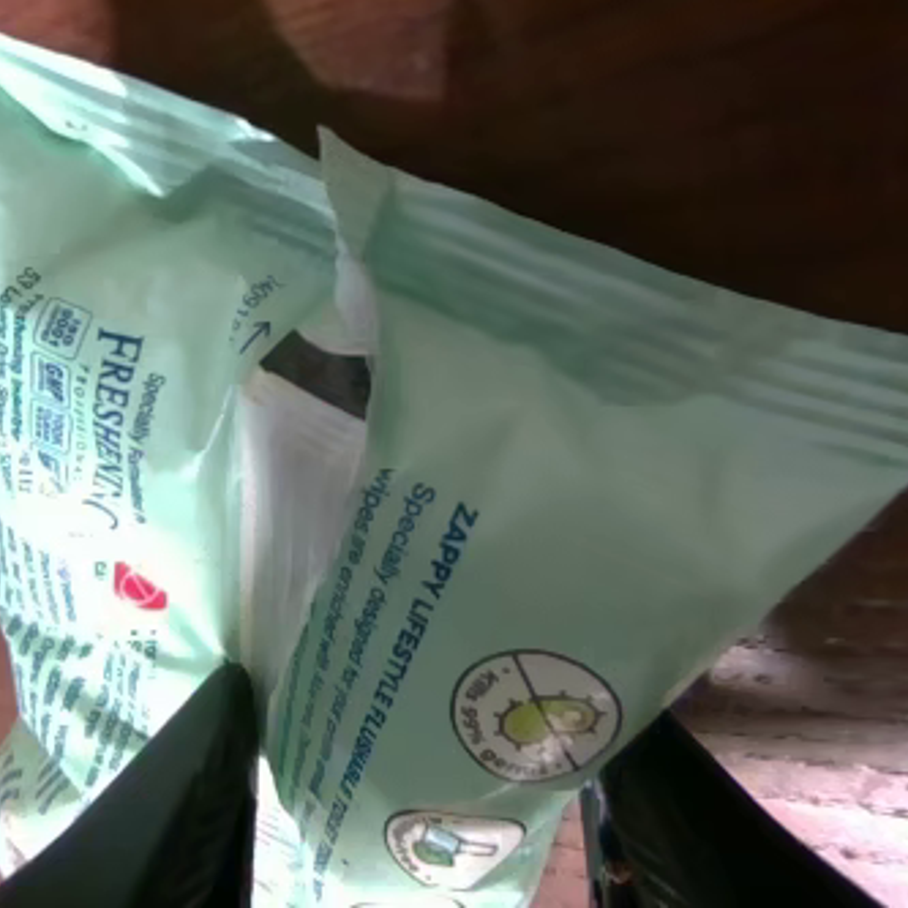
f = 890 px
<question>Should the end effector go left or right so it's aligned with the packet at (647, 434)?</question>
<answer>Right</answer>
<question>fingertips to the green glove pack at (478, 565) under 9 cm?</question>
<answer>Yes</answer>
